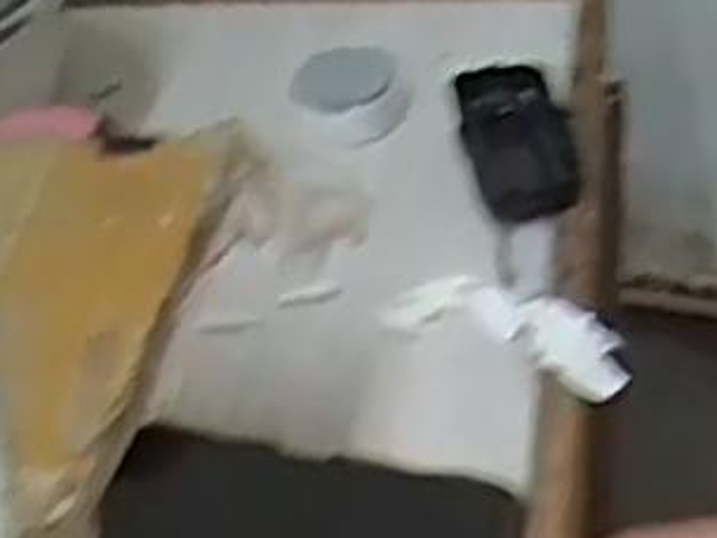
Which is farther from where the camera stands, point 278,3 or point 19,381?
point 278,3

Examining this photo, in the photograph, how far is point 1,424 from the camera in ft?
1.180

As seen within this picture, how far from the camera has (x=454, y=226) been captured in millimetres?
653

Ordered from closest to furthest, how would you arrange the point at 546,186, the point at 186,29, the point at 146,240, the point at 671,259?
the point at 146,240 < the point at 546,186 < the point at 186,29 < the point at 671,259

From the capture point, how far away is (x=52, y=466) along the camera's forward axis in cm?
35.1

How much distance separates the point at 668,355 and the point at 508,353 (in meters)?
1.072

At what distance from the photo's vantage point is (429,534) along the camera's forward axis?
635mm

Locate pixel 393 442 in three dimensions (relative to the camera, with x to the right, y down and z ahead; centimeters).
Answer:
(1.4, 6.9, 54.3)

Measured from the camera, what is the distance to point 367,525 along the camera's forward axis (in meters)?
0.643

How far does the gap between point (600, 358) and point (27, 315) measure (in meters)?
0.254

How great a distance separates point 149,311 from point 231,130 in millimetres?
81

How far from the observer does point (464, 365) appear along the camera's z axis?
0.583 m

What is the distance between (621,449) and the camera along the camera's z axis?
1.639m

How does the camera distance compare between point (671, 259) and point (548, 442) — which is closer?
point (548, 442)

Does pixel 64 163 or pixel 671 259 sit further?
pixel 671 259

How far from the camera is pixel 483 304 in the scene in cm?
60.9

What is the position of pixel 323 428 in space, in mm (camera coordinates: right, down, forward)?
(-14, 64, 555)

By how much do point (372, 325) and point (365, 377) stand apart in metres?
0.033

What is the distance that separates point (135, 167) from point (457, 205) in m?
0.244

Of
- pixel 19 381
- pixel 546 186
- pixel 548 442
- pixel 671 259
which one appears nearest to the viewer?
pixel 19 381

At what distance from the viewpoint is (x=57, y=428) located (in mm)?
361

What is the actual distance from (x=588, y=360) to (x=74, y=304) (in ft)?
0.786

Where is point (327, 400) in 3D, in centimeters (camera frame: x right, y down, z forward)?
(-1.3, 5.5, 57.5)
